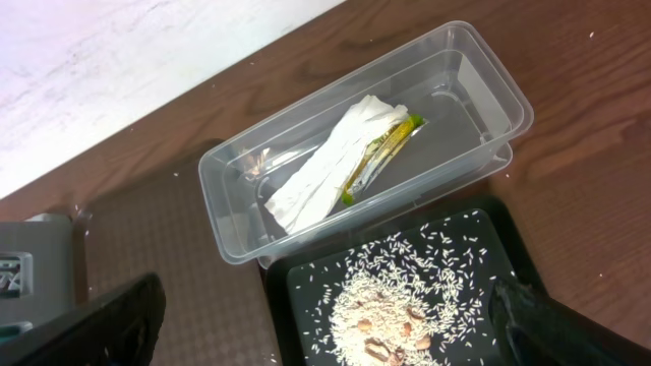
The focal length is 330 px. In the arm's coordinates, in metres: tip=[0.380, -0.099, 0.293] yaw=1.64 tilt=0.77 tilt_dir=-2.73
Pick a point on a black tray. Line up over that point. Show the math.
Black tray: pixel (489, 225)
Where the gripper would land: (404, 285)
Offset right in the image ~ 0.094 m
Offset up in the image ~ 0.064 m
Image right, in the arm's axes = (cos(yaw), sin(yaw)) = (cos(1.64), sin(1.64)) = (-0.069, 0.998)
Image up, in the arm's axes = (-sin(yaw), cos(yaw)) = (-0.998, -0.069)
Move = offset right * image right + offset up * image up = 0.094 * (-0.069, 0.998) + 0.064 * (-0.998, -0.069) = (-0.070, 0.089) m
Goal = tip + move = (0.380, -0.099) + (-0.070, 0.089) = (0.310, -0.010) m
Length of the move = sqrt((-0.070)**2 + 0.089**2) = 0.113 m
Lined up before moving (within 0.02 m)? 0.113 >= 0.02, so no
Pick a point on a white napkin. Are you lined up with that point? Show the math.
White napkin: pixel (299, 204)
Where the gripper would land: (404, 285)
Offset right in the image ~ -0.120 m
Offset up in the image ~ 0.094 m
Image right, in the arm's axes = (cos(yaw), sin(yaw)) = (cos(1.64), sin(1.64)) = (-0.069, 0.998)
Image up, in the arm's axes = (-sin(yaw), cos(yaw)) = (-0.998, -0.069)
Move = offset right * image right + offset up * image up = -0.120 * (-0.069, 0.998) + 0.094 * (-0.998, -0.069) = (-0.086, -0.126) m
Goal = tip + move = (0.380, -0.099) + (-0.086, -0.126) = (0.294, -0.225) m
Length of the move = sqrt((-0.086)**2 + (-0.126)**2) = 0.153 m
Lined up (within 0.02 m)? 0.153 >= 0.02, so no
